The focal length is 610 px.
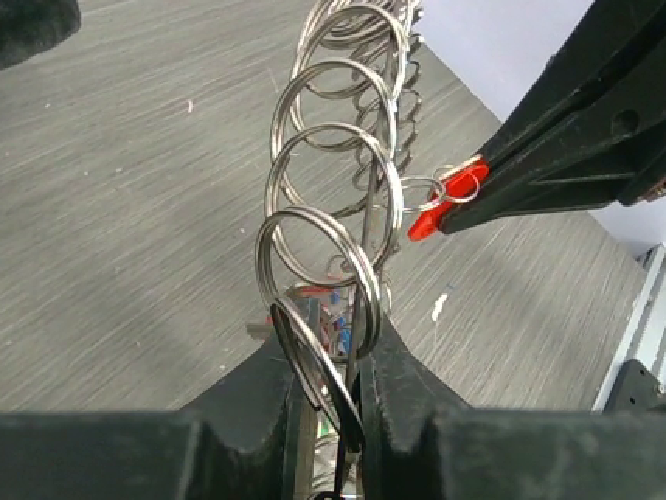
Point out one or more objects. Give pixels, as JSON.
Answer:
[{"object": "rings", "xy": [337, 134]}]

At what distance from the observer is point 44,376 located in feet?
1.044

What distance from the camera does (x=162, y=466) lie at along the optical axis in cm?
3.3

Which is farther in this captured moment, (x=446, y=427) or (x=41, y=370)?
(x=41, y=370)

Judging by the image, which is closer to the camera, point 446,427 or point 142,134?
point 446,427

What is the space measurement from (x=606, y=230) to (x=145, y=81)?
0.503 m

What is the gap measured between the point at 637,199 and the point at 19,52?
295mm

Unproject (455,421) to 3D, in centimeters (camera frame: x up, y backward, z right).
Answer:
(-1.0, -3.6, 0.7)

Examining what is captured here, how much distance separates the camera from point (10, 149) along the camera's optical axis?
1.233 ft

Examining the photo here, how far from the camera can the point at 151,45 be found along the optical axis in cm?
48.0

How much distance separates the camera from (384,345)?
112mm

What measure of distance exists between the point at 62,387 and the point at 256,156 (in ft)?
0.741

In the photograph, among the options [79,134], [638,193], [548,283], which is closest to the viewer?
[638,193]

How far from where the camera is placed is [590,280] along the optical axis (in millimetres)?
601

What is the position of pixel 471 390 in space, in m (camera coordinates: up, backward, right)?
(-0.104, -0.451, 0.103)

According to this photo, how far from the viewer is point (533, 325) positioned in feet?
1.719

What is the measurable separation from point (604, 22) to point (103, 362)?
0.291 metres

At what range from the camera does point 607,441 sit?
0.033 m
